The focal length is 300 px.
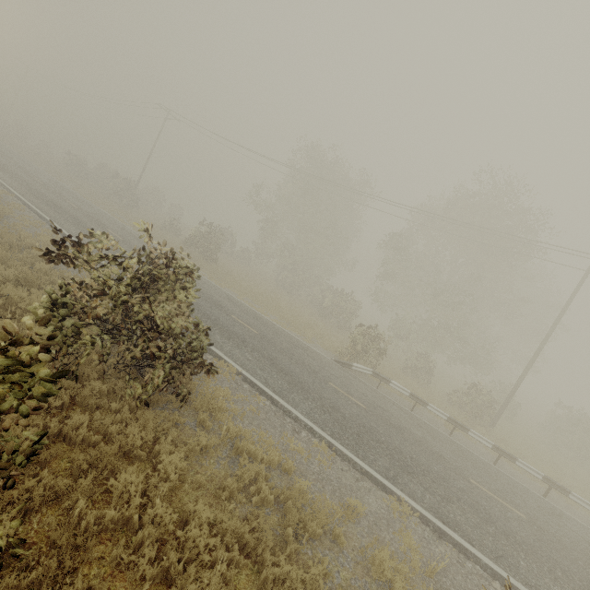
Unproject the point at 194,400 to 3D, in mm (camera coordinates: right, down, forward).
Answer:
(-2589, 2707, 7566)

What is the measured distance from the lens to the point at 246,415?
8.16m

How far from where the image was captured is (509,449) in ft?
54.1

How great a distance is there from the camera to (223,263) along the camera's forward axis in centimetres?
2861

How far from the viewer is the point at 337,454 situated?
837 cm

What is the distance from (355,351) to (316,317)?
902 centimetres

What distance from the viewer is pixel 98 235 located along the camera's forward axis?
586 centimetres

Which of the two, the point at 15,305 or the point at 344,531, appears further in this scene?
the point at 15,305

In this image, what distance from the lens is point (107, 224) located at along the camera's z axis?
21.0 m

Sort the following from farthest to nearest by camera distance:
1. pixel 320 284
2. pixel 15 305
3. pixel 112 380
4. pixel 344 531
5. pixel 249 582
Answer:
pixel 320 284 > pixel 15 305 > pixel 112 380 > pixel 344 531 > pixel 249 582

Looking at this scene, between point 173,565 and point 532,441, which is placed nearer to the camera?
point 173,565

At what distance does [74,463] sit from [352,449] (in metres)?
6.83

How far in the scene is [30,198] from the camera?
59.2 ft

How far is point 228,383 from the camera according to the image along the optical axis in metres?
9.28

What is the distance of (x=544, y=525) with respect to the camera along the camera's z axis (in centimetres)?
976

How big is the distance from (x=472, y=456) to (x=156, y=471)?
12.9 metres

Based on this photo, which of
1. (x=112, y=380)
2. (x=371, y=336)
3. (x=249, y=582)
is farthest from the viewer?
(x=371, y=336)

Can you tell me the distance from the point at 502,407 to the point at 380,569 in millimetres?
17080

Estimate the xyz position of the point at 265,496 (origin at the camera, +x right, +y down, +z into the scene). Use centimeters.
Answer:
(-56, 390, 571)

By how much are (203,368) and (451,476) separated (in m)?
9.00

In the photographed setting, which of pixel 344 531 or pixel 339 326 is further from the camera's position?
pixel 339 326

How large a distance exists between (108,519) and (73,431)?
68.5 inches
